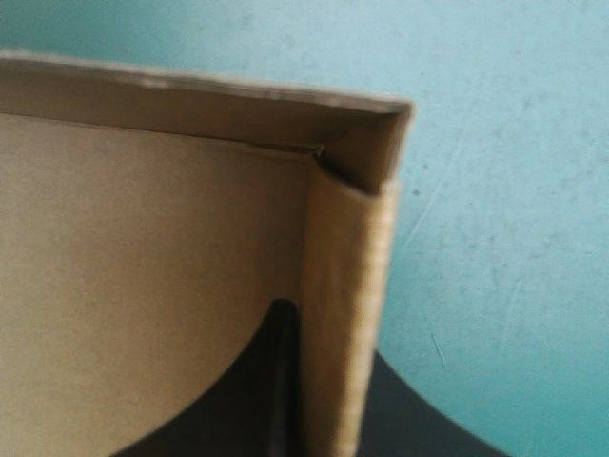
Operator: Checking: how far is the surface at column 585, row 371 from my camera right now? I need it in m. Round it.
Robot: 0.16 meters
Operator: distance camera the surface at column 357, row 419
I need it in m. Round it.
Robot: 0.07 meters
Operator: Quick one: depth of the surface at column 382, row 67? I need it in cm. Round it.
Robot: 15 centimeters
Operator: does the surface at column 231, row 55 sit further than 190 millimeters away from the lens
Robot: no
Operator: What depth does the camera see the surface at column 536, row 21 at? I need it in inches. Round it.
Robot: 6 inches
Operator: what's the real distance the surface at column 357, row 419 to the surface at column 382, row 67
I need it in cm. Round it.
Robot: 11 centimeters
